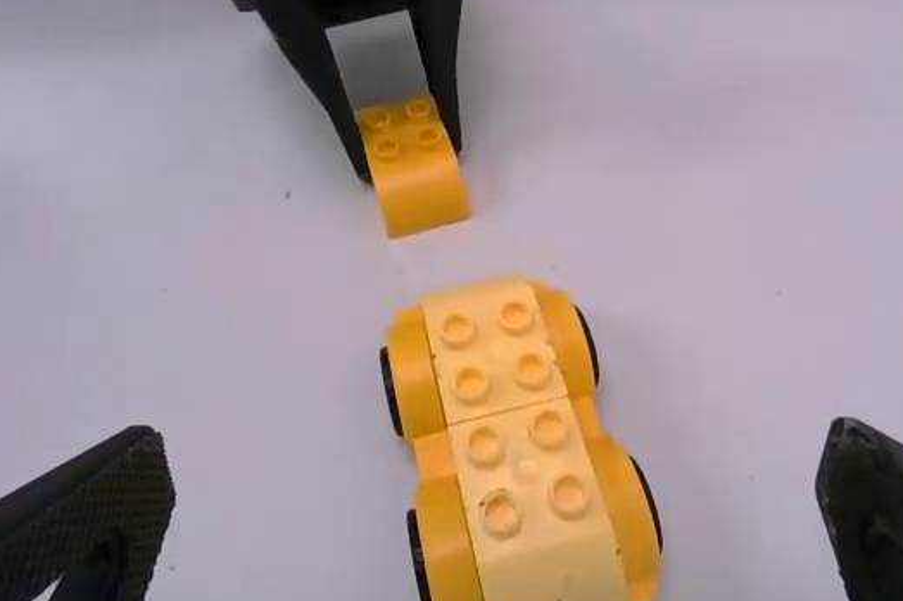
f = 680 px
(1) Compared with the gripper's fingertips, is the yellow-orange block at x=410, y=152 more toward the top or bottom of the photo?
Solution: top
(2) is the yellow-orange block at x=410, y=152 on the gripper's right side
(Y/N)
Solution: N
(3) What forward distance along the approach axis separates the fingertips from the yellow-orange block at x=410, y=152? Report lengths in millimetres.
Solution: 165
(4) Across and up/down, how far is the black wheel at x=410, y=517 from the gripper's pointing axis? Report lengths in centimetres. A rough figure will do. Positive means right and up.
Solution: [-2, -7]
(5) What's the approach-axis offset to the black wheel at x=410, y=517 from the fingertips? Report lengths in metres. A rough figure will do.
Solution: 0.05
